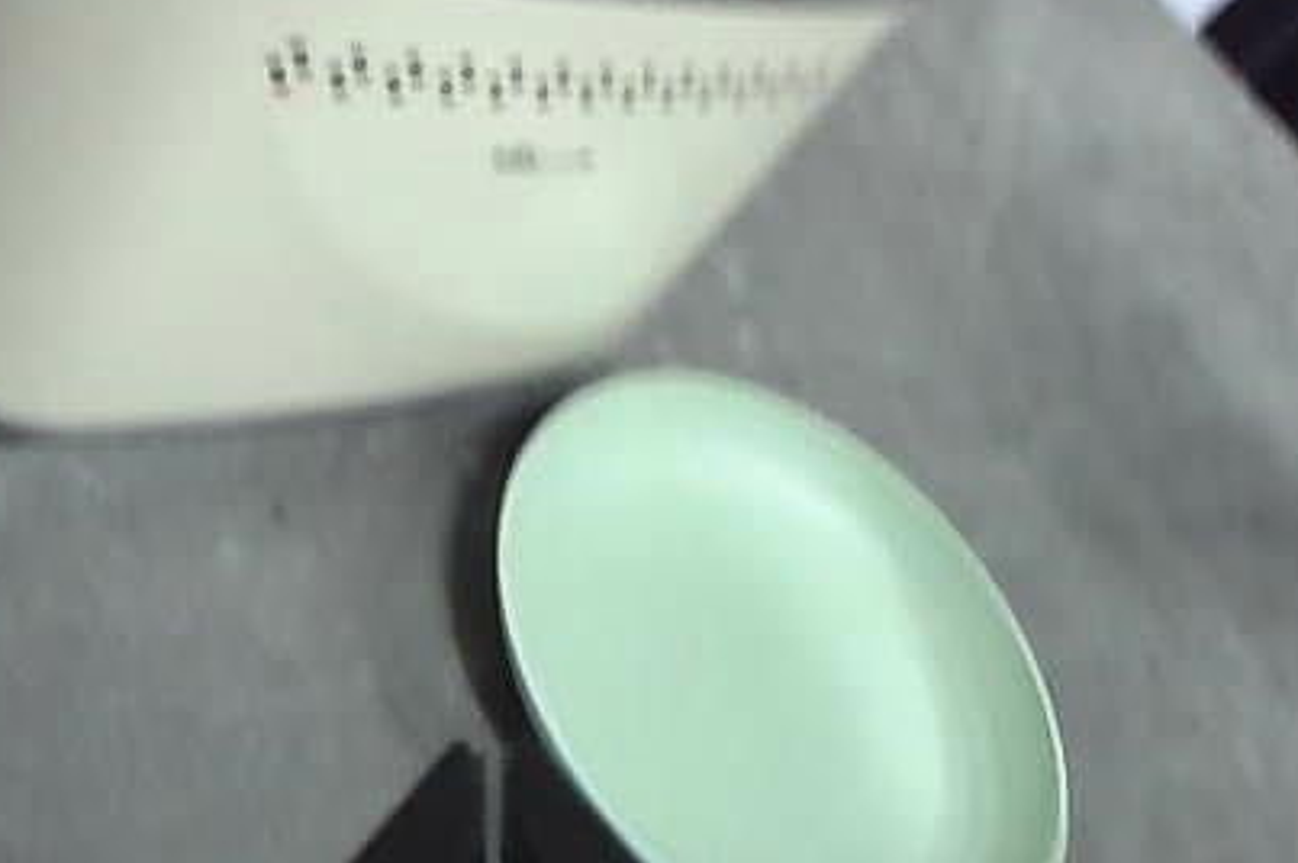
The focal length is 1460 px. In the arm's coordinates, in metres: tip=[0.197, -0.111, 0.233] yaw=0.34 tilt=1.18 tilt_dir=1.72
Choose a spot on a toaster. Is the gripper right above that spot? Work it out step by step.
Toaster: at (314, 140)
Going straight down, the gripper lands: below the picture
Error right in the picture ≈ -0.007 m
Error up in the picture ≈ 0.193 m
Picture right, in the arm's axes = (cos(yaw), sin(yaw)) = (cos(0.34), sin(0.34)) = (0.943, 0.333)
Picture up, in the arm's axes = (-sin(yaw), cos(yaw)) = (-0.333, 0.943)
Move = error right × picture right + error up × picture up = -0.007 × (0.943, 0.333) + 0.193 × (-0.333, 0.943) = (-0.071, 0.180) m
Target = tip + move = (0.197, -0.111) + (-0.071, 0.180) = (0.126, 0.069) m
Distance to move = √((-0.071)² + 0.180²) = 0.193 m
Lined up (within 0.02 m)? 0.193 ≥ 0.02, so no
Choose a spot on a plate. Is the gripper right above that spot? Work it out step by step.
Plate: at (777, 671)
Going straight down, the gripper lands: below the picture
Error right in the picture ≈ 0.196 m
Error up in the picture ≈ 0.205 m
Picture right, in the arm's axes = (cos(yaw), sin(yaw)) = (cos(0.34), sin(0.34)) = (0.943, 0.333)
Picture up, in the arm's axes = (-sin(yaw), cos(yaw)) = (-0.333, 0.943)
Move = error right × picture right + error up × picture up = 0.196 × (0.943, 0.333) + 0.205 × (-0.333, 0.943) = (0.117, 0.259) m
Target = tip + move = (0.197, -0.111) + (0.117, 0.259) = (0.314, 0.148) m
Distance to move = √(0.117² + 0.259²) = 0.284 m
Lined up (within 0.02 m)? 0.284 ≥ 0.02, so no
